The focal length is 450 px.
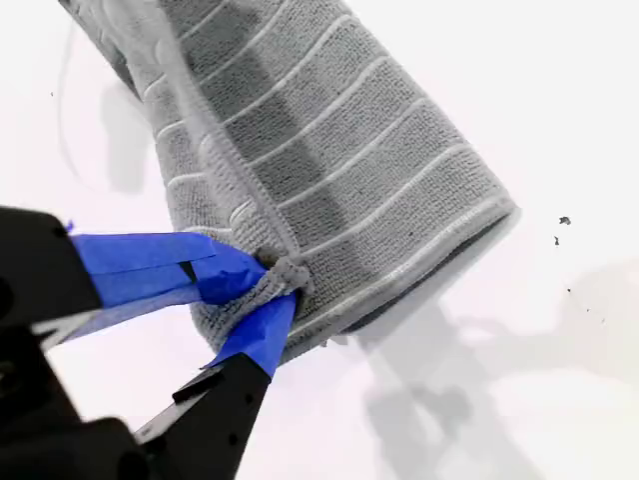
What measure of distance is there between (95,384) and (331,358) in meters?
0.20

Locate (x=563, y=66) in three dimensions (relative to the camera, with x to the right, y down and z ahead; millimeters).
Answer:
(97, -69, 182)

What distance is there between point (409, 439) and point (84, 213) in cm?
29.8

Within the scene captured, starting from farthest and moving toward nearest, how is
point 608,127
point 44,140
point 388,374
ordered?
point 44,140, point 388,374, point 608,127

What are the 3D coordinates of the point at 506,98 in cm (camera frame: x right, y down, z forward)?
(7.9, -6.0, 19.4)

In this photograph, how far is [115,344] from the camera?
0.32 metres

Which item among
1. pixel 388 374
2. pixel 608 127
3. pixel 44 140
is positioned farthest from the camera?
pixel 44 140

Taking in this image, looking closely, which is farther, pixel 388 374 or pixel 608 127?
pixel 388 374

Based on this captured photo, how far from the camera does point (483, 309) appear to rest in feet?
0.70

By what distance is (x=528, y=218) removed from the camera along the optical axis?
0.654ft

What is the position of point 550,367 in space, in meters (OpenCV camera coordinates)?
(0.102, 0.057, 0.203)

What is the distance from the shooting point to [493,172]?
0.20m

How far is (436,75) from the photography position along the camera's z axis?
0.21 m

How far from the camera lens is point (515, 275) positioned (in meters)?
0.20

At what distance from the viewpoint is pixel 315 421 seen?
0.27m

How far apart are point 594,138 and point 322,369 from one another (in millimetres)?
180

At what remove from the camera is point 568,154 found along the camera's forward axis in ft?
0.61

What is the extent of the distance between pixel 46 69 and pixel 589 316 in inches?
16.07

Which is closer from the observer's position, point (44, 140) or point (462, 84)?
point (462, 84)

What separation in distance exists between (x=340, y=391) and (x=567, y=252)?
14.2 centimetres

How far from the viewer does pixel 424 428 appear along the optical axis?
0.24 meters

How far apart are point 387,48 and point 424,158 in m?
0.06

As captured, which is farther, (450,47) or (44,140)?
(44,140)
